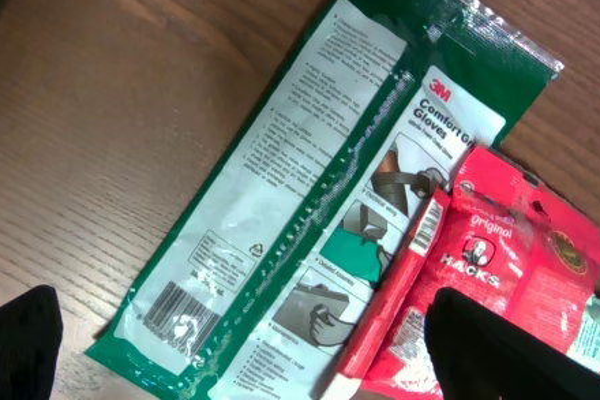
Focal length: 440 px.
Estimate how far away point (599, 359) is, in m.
0.27
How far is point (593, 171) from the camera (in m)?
0.29
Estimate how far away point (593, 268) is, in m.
0.26
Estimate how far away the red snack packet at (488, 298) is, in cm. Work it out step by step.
Real size: about 9.5 cm
Endpoints: (423, 268), (574, 338)
Size in pixels = sqrt((574 - 423)^2 + (338 - 268)^2) = 166 px
Distance = focal length * real size / size in pixels = 440 * 9.5 / 166 = 25.2 cm
